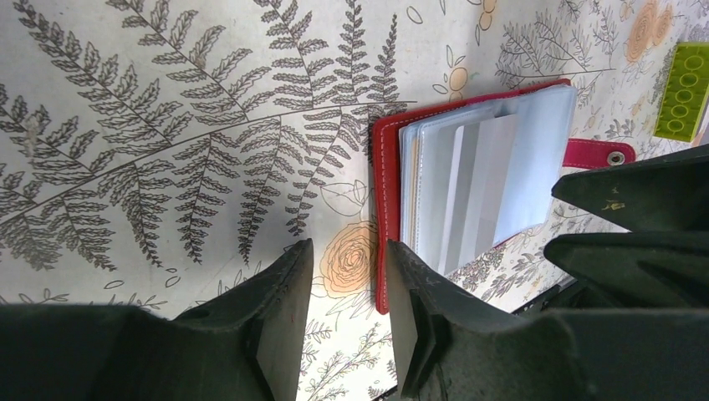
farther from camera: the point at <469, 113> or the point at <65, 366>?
point at <469, 113>
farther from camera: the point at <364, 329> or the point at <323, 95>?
point at <364, 329>
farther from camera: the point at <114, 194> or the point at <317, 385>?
point at <317, 385>
